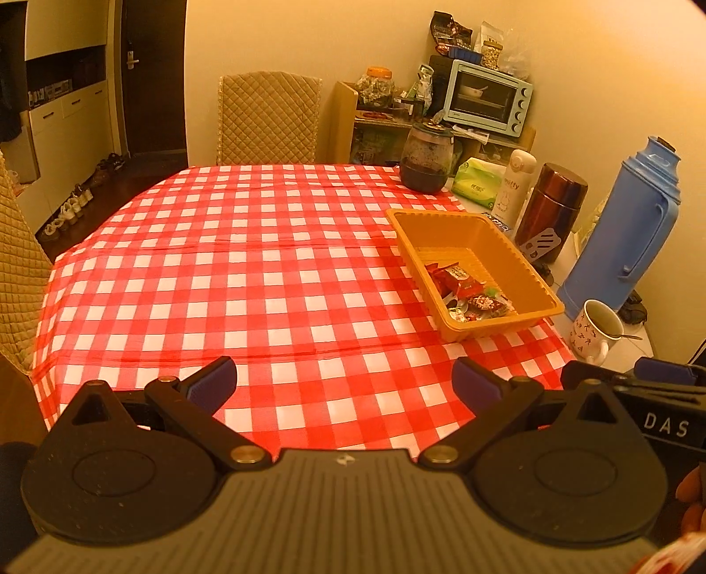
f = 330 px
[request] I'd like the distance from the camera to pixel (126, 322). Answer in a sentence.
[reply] From the lens, pixel (126, 322) is about 37 centimeters away.
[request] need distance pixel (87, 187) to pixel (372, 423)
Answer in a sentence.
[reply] Pixel (87, 187) and pixel (372, 423) are 284 centimeters apart.
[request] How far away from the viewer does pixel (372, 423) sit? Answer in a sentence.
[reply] The camera is separated from pixel (372, 423) by 33 centimeters.
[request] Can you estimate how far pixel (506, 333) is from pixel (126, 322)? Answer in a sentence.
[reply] From pixel (126, 322) to pixel (506, 333) it is 54 centimeters.
